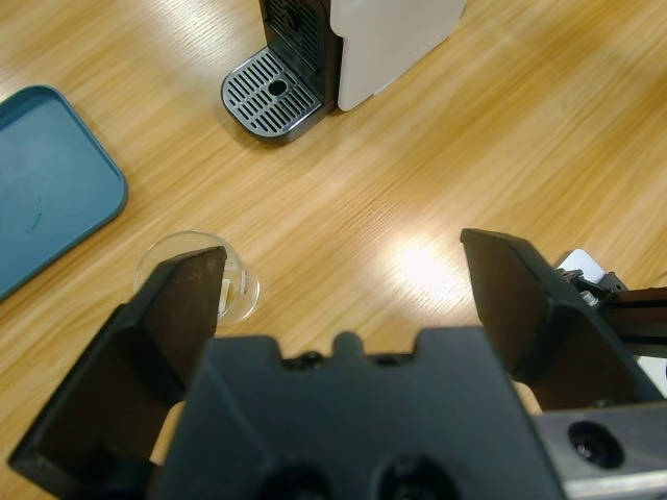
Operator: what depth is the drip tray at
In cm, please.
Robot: 30.3
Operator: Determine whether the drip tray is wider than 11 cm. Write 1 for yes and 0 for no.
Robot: 0
